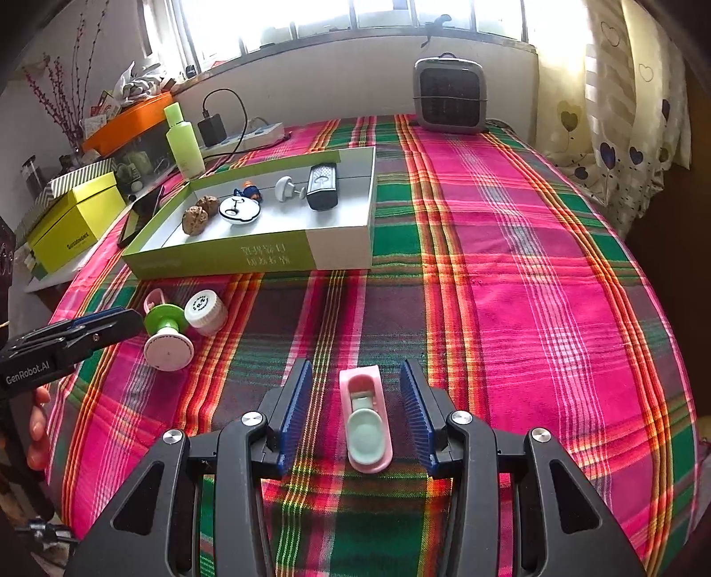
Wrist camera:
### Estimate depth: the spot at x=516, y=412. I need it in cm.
10.8

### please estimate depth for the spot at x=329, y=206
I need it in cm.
23.1

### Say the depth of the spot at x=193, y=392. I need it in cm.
13.9

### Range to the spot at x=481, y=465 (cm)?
5.6

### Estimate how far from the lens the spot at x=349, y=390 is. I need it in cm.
11.0

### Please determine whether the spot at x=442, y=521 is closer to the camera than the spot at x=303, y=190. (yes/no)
yes

